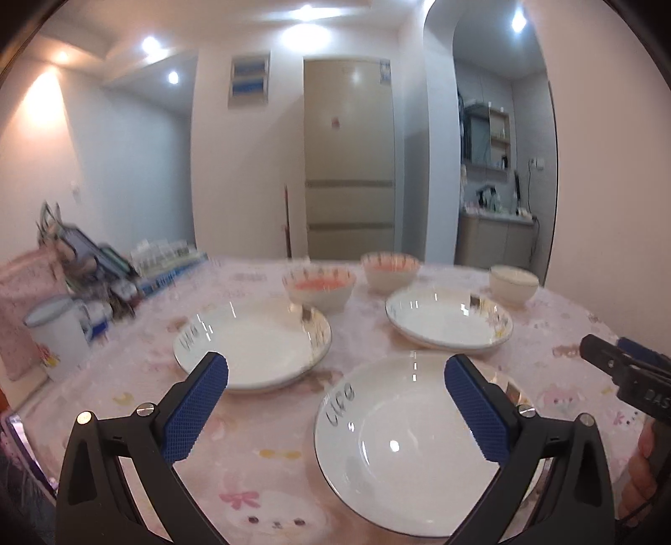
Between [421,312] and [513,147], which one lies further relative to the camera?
[513,147]

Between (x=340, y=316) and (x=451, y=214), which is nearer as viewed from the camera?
(x=340, y=316)

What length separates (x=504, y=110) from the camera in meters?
1.669

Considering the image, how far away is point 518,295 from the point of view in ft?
1.325

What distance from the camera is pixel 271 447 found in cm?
18.4

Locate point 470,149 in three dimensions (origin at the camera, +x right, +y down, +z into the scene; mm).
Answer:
(1181, -1128, 1798)

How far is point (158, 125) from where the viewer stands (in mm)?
2288

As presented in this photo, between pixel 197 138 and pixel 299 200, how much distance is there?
3.383ft

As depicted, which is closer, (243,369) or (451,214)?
(243,369)

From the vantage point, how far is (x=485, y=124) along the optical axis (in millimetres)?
1703

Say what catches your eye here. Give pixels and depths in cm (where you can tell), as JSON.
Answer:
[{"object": "plain white bowl", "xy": [514, 283], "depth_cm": 39.9}, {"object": "tall fridge", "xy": [350, 168], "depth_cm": 135.4}, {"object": "lidded white mug", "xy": [59, 331]}]

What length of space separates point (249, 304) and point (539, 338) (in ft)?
1.595

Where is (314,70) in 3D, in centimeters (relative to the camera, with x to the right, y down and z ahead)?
(-11.1, -120.8, 112.4)

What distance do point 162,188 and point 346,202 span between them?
2675 millimetres

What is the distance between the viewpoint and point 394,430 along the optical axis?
7.89 inches

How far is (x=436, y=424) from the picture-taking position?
0.200 meters

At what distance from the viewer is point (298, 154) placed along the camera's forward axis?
172.2 centimetres

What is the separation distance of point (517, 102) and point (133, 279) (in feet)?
10.019
